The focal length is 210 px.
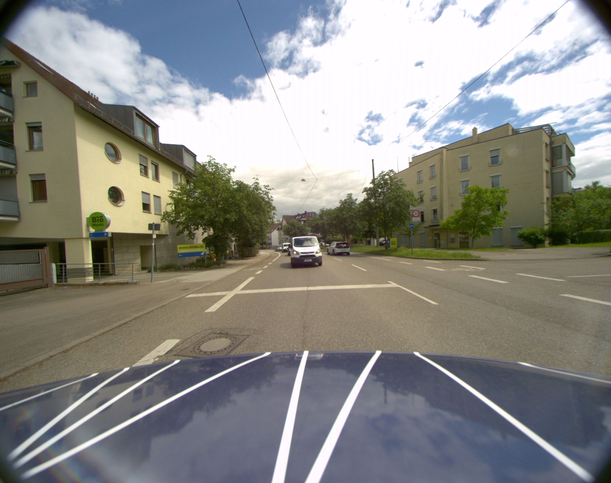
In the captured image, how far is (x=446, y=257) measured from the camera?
14496mm

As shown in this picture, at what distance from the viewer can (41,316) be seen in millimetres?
6036

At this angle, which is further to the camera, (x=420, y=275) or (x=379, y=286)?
(x=420, y=275)

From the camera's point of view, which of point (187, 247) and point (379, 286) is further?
point (187, 247)

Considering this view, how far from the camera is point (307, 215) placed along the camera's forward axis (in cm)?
7689

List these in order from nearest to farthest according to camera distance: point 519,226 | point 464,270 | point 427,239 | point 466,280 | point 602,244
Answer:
point 466,280, point 464,270, point 602,244, point 519,226, point 427,239

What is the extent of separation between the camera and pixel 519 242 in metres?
23.2

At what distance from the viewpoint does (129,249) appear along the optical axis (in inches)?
628

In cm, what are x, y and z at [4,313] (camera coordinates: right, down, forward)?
(-911, 209, 646)

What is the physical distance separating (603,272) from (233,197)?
759 inches

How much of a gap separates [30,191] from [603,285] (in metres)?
24.7

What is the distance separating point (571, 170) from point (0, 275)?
161 ft

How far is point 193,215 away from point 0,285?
400 inches

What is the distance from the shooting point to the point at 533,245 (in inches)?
811

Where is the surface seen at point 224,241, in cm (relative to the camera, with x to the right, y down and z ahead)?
(-720, -20, 1873)

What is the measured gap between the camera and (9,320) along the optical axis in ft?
18.8

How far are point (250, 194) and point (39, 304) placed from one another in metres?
12.8

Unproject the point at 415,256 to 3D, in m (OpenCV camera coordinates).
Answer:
(8.47, 0.95, 16.62)

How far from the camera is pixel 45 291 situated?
888cm

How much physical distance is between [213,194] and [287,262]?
26.6 ft

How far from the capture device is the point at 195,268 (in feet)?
56.5

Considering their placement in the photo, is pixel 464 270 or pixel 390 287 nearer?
pixel 390 287

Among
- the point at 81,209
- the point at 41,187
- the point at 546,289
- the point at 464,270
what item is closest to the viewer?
the point at 546,289
